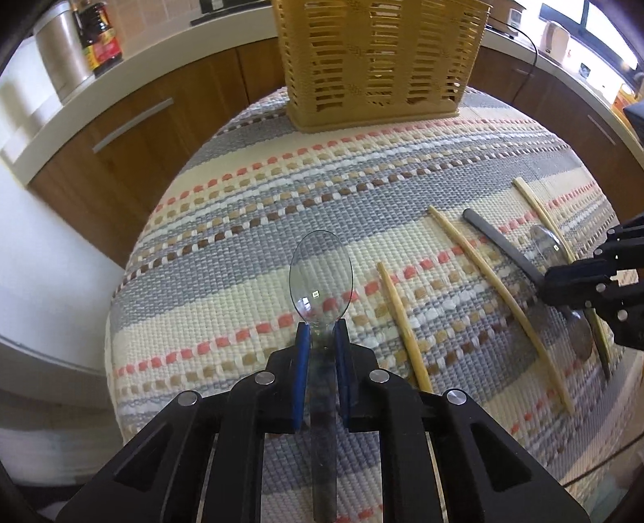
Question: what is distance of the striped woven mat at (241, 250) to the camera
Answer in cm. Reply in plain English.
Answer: The striped woven mat at (241, 250) is at a depth of 15.3cm.

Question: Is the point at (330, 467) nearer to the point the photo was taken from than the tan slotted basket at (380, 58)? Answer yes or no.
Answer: Yes

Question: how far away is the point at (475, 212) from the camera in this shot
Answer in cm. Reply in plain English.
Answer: The point at (475, 212) appears at a camera distance of 15.6cm.

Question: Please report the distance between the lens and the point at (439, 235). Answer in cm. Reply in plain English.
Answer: The point at (439, 235) appears at a camera distance of 15.1cm.

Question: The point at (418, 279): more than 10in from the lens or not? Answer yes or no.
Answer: No

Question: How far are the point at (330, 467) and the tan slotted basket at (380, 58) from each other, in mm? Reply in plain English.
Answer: A string stretched from the point at (330, 467) to the tan slotted basket at (380, 58) would measure 270mm.

